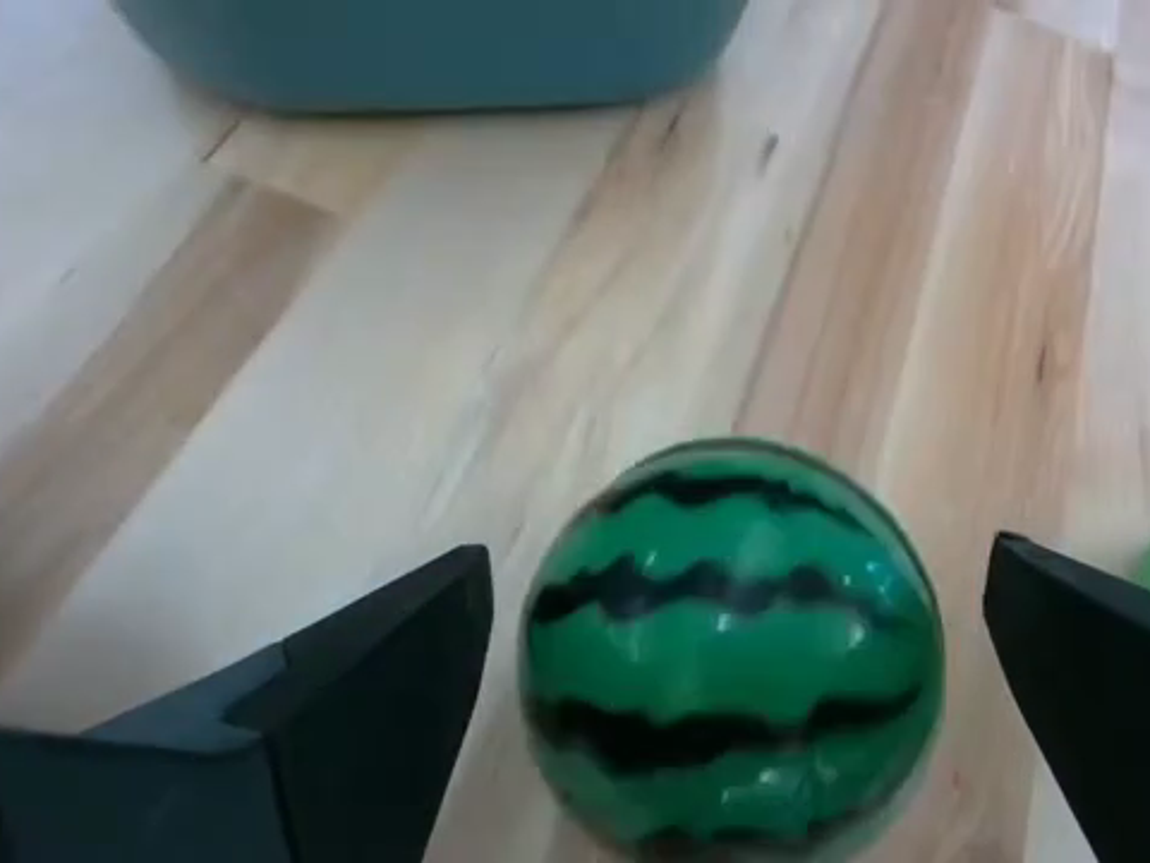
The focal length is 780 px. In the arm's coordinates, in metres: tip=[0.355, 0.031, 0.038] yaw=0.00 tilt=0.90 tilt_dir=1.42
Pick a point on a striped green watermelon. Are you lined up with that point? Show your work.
Striped green watermelon: at (734, 636)
Where the gripper would land, going straight down: (733, 575)
Error right in the picture: about -0.005 m
Error up in the picture: about -0.014 m
Picture right, in the arm's axes = (cos(yaw), sin(yaw)) = (cos(0.00), sin(0.00)) = (1.000, 0.000)
Picture up, in the arm's axes = (-sin(yaw), cos(yaw)) = (0.000, 1.000)
Move = error right * picture right + error up * picture up = -0.005 * (1.000, 0.000) + (-0.014) * (0.000, 1.000) = (-0.005, -0.014) m
Goal = tip + move = (0.355, 0.031) + (-0.005, -0.014) = (0.350, 0.017) m
Distance to move = sqrt((-0.005)^2 + (-0.014)^2) = 0.015 m
Lined up (within 0.02 m)? 0.015 < 0.02, so yes
